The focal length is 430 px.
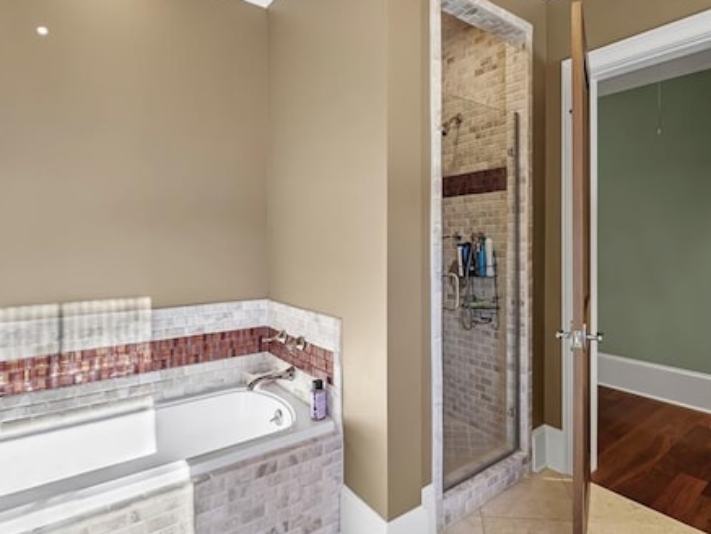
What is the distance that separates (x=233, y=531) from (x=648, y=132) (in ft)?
13.0

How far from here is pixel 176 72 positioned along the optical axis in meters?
2.40

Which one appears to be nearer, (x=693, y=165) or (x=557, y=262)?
(x=557, y=262)

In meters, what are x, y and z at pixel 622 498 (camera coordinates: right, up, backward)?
(1.38, -1.19, -2.14)

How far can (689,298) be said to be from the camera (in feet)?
10.5

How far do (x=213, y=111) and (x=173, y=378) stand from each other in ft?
4.94

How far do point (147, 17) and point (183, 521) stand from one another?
7.78 feet

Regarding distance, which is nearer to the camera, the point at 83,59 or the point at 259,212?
the point at 83,59

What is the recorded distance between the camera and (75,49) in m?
2.16

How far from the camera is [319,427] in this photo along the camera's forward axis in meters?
1.99

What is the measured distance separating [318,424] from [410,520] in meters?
0.56

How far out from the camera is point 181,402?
7.81ft

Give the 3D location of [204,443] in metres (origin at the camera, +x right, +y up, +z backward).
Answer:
(-0.80, -0.94, -2.44)

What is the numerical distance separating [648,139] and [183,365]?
12.7 feet

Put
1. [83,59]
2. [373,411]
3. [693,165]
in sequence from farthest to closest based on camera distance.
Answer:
[693,165]
[83,59]
[373,411]

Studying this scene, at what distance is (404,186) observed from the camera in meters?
1.74

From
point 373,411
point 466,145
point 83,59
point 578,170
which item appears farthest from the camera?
point 466,145

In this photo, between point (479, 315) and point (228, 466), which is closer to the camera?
point (228, 466)

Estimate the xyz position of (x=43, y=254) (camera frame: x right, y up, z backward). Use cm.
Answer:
(-145, 7, -215)

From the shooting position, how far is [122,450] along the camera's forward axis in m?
2.24

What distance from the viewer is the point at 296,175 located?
7.69 feet

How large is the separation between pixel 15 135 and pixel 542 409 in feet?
9.95

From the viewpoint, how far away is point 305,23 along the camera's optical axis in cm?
222
